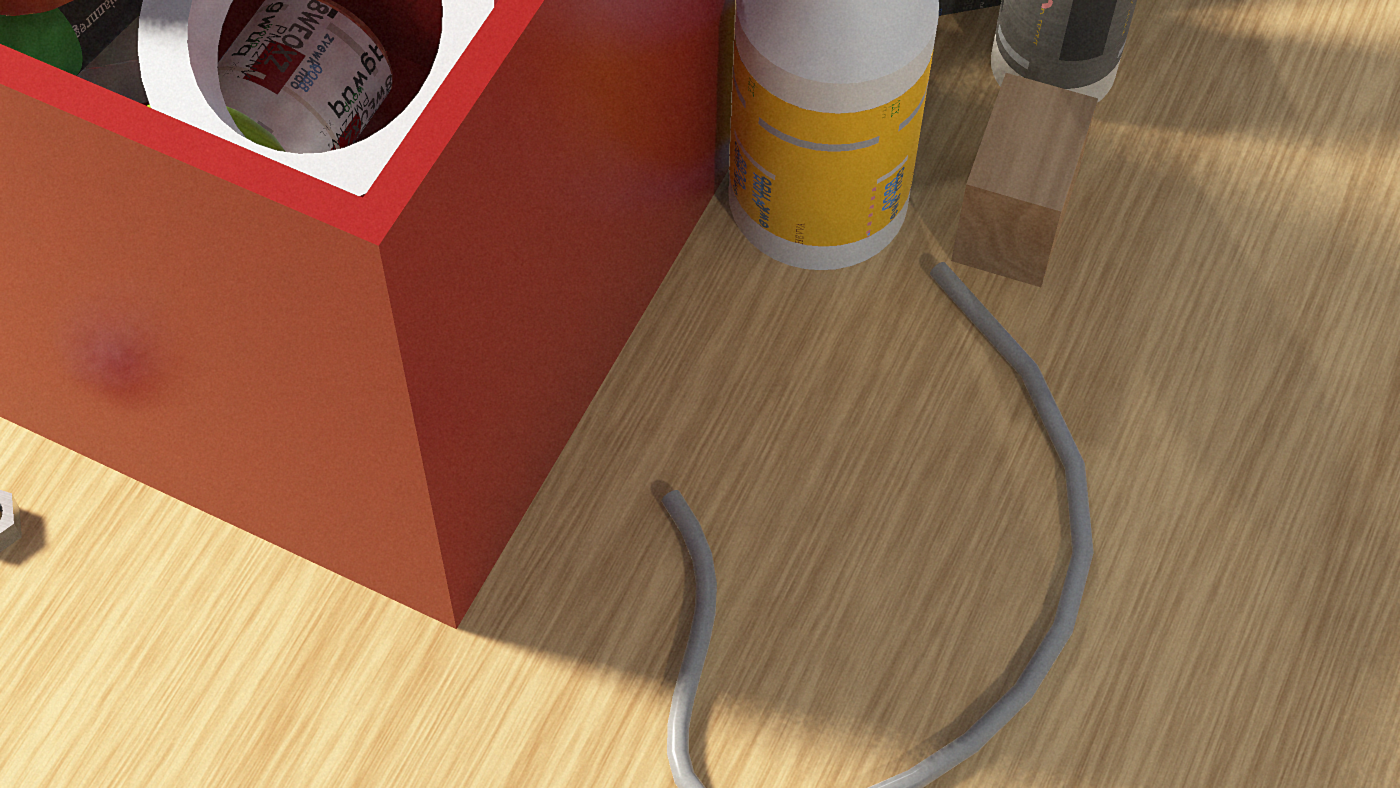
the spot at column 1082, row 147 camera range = 0.755 m
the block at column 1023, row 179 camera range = 0.746 m
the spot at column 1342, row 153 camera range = 0.810 m
